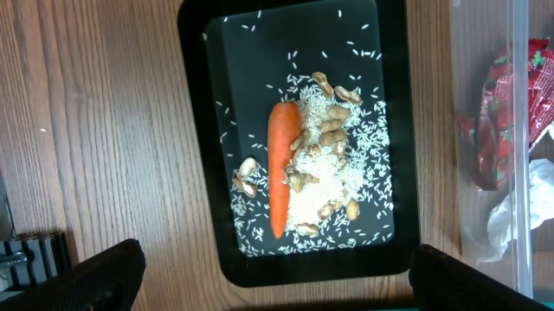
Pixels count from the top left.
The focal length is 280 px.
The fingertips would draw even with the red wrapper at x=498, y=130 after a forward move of 0.145 m.
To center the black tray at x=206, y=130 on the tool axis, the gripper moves 0.071 m left and 0.027 m down.
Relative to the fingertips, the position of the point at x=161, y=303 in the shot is lower.
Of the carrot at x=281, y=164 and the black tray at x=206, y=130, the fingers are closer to the carrot.
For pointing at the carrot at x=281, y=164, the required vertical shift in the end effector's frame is down.
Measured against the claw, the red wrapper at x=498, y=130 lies right.
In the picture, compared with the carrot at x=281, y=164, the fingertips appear lower.
